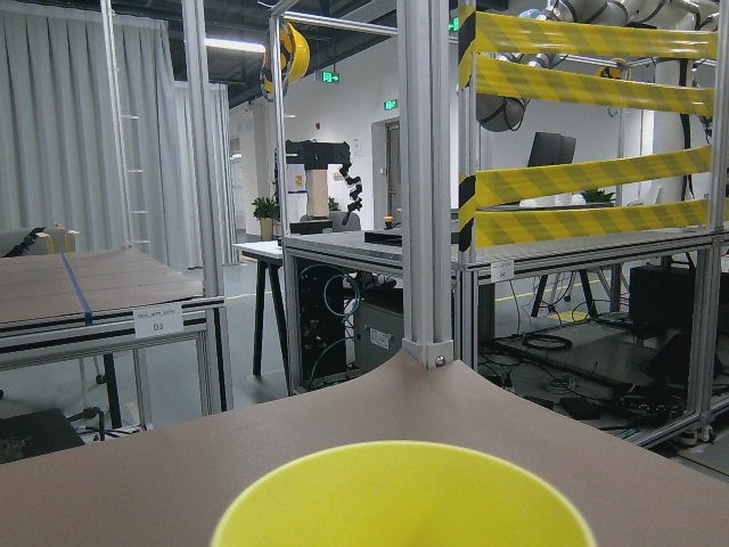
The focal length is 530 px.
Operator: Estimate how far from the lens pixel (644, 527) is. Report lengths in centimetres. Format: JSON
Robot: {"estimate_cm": 24.8}
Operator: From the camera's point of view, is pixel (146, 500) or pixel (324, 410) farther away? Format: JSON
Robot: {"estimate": "pixel (324, 410)"}
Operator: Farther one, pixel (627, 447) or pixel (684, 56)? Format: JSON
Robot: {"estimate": "pixel (684, 56)"}
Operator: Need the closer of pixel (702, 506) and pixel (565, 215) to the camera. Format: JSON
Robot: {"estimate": "pixel (702, 506)"}
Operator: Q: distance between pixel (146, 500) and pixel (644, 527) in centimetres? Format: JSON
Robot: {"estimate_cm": 25.2}
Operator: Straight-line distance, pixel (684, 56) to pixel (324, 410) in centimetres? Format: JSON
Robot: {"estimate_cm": 191.1}
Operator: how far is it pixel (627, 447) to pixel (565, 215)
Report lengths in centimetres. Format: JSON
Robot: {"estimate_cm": 129.1}
